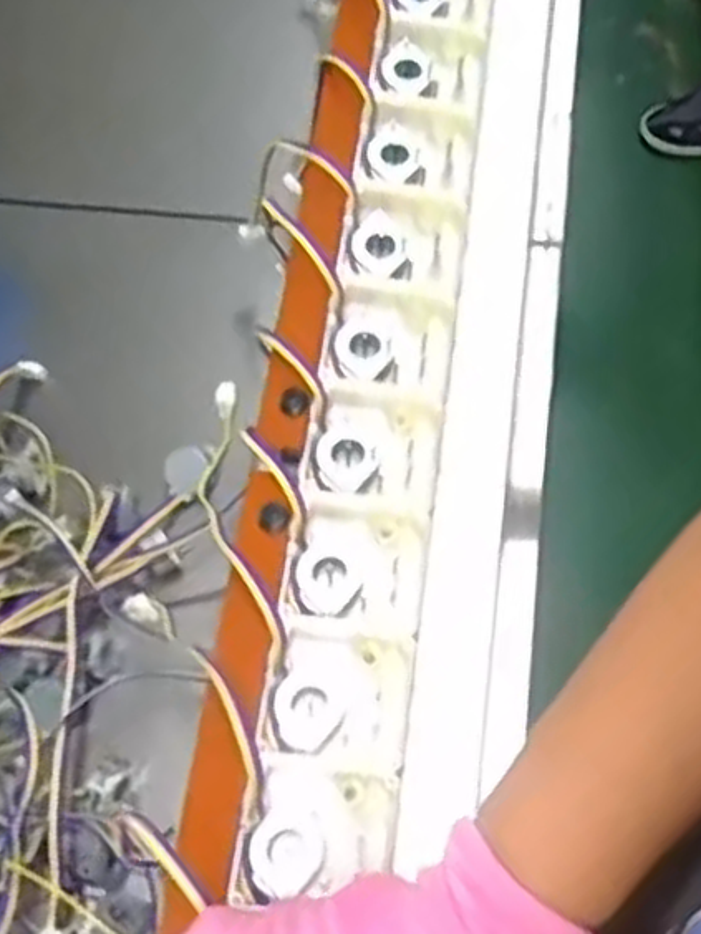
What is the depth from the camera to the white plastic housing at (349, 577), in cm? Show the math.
Edges: (292, 578), (422, 578)
True span across the view ≈ 5.0 cm
Span in pixels = 422 - 292 = 130 px
Focal length ≈ 1070 px
Depth = focal length · true span / span in pixels = 1070 · 5.0 / 130 = 41.2 cm
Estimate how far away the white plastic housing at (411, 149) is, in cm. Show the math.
Edges: (362, 149), (470, 150)
True span across the view ≈ 5.0 cm
Span in pixels = √((470 - 362)² + (150 - 149)²) = 108 px
Depth = focal length · true span / span in pixels = 1070 · 5.0 / 108 = 49.5 cm
